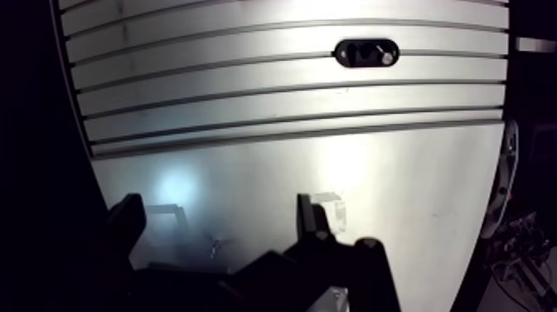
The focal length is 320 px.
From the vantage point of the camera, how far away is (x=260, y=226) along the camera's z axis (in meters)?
0.58

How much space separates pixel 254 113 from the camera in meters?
0.50

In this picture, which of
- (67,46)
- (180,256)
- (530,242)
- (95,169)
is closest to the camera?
(67,46)

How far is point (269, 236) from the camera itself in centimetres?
60.2

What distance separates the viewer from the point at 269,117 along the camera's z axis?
1.662 feet

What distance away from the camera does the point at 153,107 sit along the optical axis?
496 mm

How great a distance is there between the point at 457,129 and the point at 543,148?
1901 mm

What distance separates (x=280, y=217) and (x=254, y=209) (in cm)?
5.0

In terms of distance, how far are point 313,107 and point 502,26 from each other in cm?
39.4

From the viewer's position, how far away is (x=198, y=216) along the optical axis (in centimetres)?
57.4

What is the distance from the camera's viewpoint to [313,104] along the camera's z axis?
49.8cm

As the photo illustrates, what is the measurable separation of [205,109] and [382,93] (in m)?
0.29

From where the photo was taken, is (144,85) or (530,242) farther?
(530,242)

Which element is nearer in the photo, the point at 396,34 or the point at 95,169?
the point at 396,34

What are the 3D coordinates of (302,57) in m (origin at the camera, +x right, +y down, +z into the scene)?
(0.043, -0.165, 0.471)

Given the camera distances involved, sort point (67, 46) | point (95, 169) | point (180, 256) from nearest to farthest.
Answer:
point (67, 46), point (95, 169), point (180, 256)

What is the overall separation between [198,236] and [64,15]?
0.48 meters

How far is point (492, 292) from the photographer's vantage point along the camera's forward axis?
1.86 meters

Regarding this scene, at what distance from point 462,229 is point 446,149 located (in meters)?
0.22

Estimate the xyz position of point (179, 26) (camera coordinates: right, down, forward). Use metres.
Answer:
(-0.147, -0.212, 0.439)

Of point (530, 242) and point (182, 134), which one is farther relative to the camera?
point (530, 242)

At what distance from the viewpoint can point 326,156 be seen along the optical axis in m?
0.53

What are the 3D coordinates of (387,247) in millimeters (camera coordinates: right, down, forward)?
(235, 173, 621)
